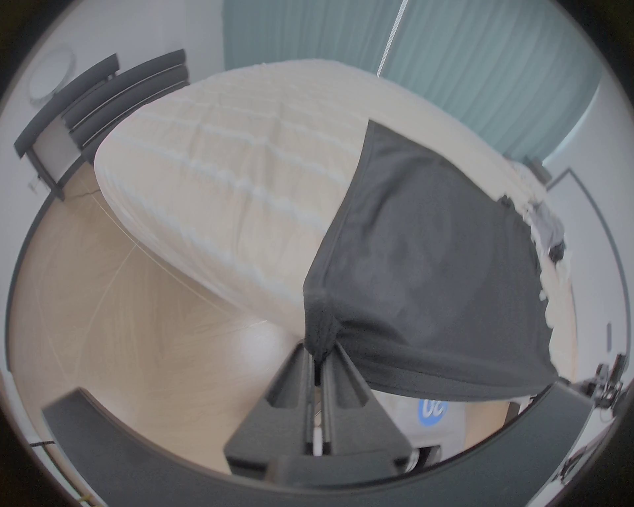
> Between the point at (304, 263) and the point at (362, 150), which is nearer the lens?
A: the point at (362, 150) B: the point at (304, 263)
B
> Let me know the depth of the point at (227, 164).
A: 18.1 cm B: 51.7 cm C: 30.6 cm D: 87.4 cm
A
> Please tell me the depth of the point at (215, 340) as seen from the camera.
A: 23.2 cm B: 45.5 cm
B
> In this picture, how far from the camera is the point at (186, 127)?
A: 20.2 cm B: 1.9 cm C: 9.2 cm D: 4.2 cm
A
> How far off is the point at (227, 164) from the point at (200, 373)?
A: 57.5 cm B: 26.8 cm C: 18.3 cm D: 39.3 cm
A
